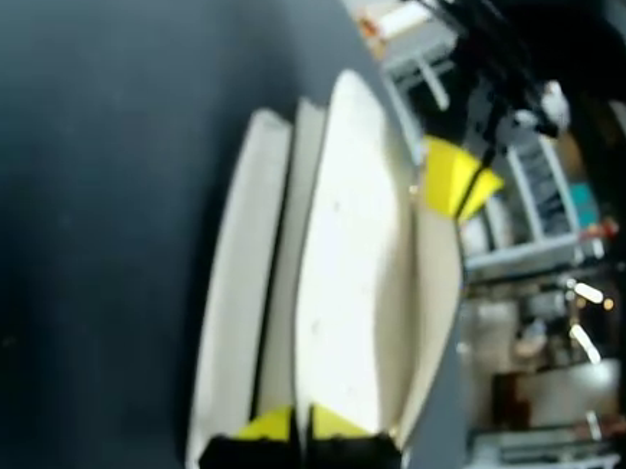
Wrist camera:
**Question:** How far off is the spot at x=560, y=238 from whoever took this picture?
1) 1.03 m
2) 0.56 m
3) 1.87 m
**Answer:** 3

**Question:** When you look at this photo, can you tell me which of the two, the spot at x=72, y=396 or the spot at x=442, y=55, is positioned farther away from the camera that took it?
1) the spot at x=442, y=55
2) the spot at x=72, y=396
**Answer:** 1

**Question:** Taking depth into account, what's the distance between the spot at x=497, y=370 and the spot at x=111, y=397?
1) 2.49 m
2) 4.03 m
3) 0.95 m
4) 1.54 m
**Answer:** 2

